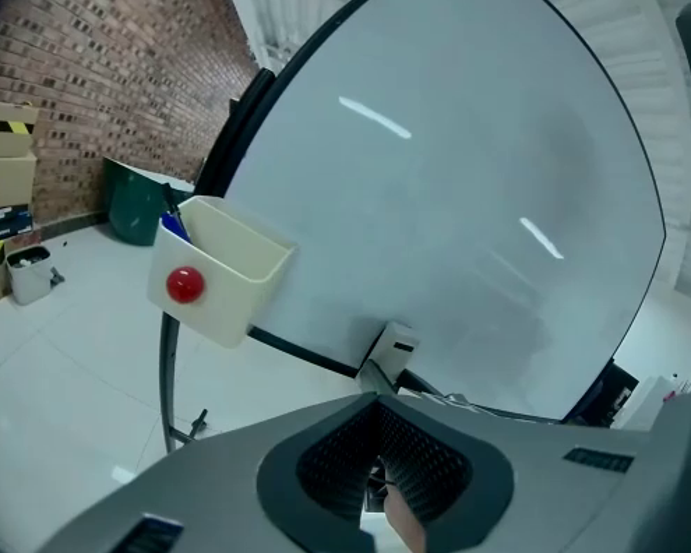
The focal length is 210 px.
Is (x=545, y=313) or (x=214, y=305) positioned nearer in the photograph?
(x=214, y=305)

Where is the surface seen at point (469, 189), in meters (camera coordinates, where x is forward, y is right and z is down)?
(0.248, 0.167, -0.123)

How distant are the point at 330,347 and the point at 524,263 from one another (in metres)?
0.349

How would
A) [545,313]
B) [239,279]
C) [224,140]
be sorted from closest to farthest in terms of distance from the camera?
1. [239,279]
2. [224,140]
3. [545,313]

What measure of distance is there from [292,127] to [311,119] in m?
0.025

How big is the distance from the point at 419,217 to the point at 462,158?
4.10 inches

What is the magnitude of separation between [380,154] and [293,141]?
106 mm

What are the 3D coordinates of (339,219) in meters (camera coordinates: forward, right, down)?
(0.259, -0.008, -0.070)

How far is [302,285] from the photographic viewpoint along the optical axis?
11.26 inches

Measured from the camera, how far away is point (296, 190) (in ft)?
0.817

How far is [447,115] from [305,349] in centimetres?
39.1

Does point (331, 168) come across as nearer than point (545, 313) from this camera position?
Yes

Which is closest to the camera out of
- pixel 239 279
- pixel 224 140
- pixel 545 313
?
pixel 239 279

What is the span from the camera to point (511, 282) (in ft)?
0.940

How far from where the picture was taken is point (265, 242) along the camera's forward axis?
0.747ft

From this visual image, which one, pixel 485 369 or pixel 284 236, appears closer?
pixel 284 236

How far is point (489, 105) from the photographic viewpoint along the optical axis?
21.1 centimetres

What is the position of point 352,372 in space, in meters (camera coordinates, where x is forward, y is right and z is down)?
(0.325, 0.008, 0.155)

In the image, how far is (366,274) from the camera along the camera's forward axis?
279 mm

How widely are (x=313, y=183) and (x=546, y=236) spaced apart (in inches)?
15.18

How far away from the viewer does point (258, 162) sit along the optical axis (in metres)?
0.241

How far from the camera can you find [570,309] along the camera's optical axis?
0.308 metres

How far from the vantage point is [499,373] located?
0.340 metres
